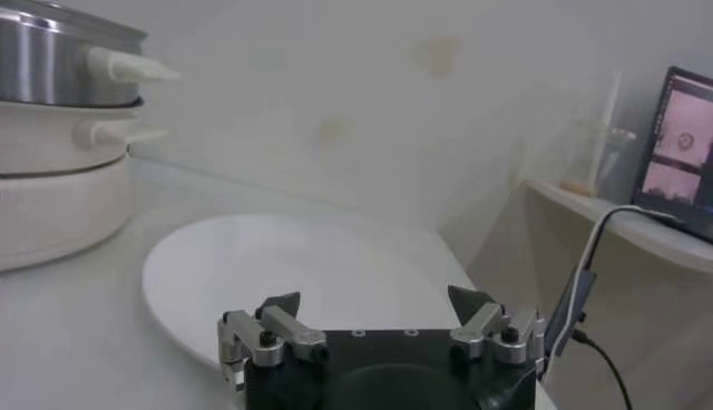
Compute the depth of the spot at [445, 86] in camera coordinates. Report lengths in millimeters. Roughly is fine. around 679 millimetres
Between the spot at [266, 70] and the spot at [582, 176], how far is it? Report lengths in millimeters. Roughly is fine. around 607 millimetres
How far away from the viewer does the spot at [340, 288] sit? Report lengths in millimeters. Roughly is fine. around 435 millimetres
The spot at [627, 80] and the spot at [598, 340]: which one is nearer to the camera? the spot at [627, 80]
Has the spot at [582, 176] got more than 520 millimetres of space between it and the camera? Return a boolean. true
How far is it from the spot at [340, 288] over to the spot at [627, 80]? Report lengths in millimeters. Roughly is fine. around 688 millimetres
